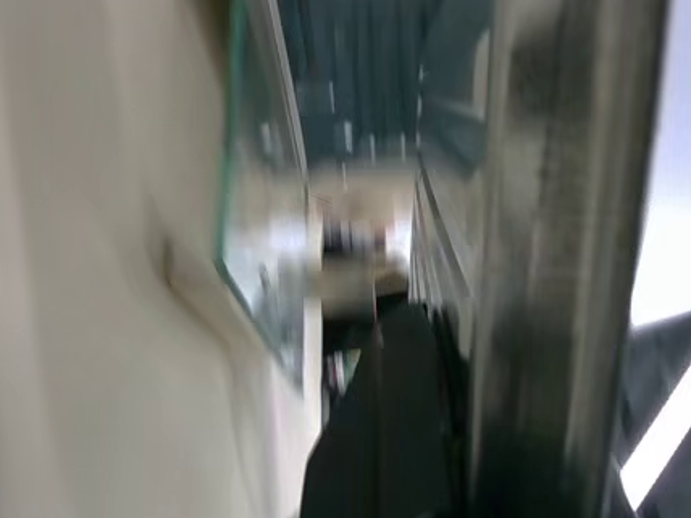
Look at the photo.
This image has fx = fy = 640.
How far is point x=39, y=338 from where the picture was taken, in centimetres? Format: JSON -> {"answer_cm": 14.2}
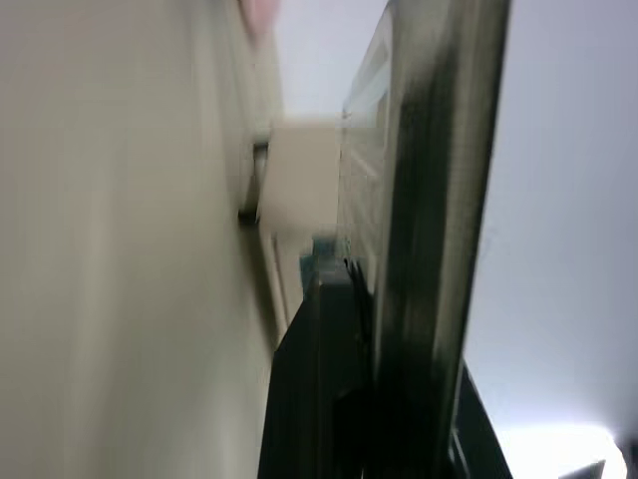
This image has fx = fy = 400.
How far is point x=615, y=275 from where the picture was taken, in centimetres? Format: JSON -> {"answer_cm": 75.9}
